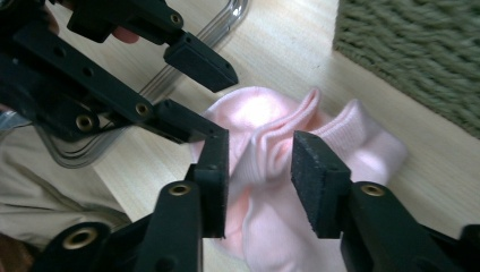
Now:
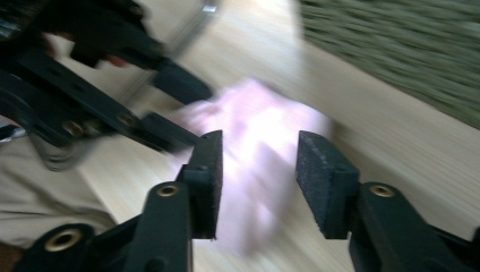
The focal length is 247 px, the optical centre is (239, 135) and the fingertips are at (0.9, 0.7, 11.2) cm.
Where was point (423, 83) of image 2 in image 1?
[461, 108]
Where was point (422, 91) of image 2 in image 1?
[458, 115]
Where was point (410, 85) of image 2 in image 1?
[445, 108]
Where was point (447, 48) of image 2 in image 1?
out of view
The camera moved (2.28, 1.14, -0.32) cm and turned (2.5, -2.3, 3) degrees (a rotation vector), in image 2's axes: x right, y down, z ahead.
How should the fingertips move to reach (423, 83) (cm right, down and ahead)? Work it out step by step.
In image 1: (461, 108)
Lens distortion: small
With the camera's turn undone = (461, 108) rotated by (-2.5, 2.3, -3) degrees = (477, 106)
Parallax in x = 477 − 423 = 54 px
Pixels from centre = 477 − 239 = 238 px
Depth = (focal length × move right − pixels from centre × move ahead) / parallax = (247 × 2.28 − 238 × (-0.32)) / 54 = (563.16 − (-76.16)) / 54 = 639.32 / 54 = 11.8 cm
Right of the camera = (x − centre x) × depth / focal length = (423 − 239) × 11.8 / 247 = 8.8 cm
Down from the camera = (y − centre y) × depth / focal length = (83 − 135) × 11.8 / 247 = -2.5 cm
Offset = (right, down, depth) − fingertips = (8.8, -2.5, 11.8) − (0.9, 0.7, 11.2) = (7.9, -3.2, 0.6) cm
Would the fingertips close on that exact spot? no
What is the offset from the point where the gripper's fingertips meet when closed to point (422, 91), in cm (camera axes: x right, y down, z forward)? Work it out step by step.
In image 1: (458, 115)
Lens distortion: small
With the camera's turn undone = (458, 115) rotated by (-2.5, 2.3, -3) degrees = (474, 113)
Parallax in x = 474 − 422 = 52 px
Pixels from centre = 474 − 239 = 235 px
Depth = (focal length × move right − pixels from centre × move ahead) / parallax = (247 × 2.28 − 235 × (-0.32)) / 52 = (563.16 − (-75.2)) / 52 = 638.36 / 52 = 12.3 cm
Right of the camera = (x − centre x) × depth / focal length = (422 − 239) × 12.3 / 247 = 9.1 cm
Down from the camera = (y − centre y) × depth / focal length = (91 − 135) × 12.3 / 247 = -2.2 cm
Offset = (right, down, depth) − fingertips = (9.1, -2.2, 12.3) − (0.9, 0.7, 11.2) = (8.2, -2.9, 1.1) cm
Would the fingertips close on that exact spot? no
